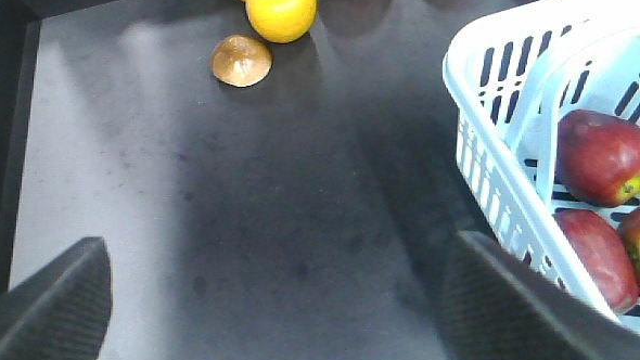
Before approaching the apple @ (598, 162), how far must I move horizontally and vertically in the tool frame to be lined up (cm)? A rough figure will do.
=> Move 26 centimetres to the right and 11 centimetres down.
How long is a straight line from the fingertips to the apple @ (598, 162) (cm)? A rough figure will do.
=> Around 40 centimetres to the apple @ (598, 162).
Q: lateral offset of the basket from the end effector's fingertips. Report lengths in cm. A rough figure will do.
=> 15 centimetres to the right, roughly.
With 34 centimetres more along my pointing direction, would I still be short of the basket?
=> Nope.
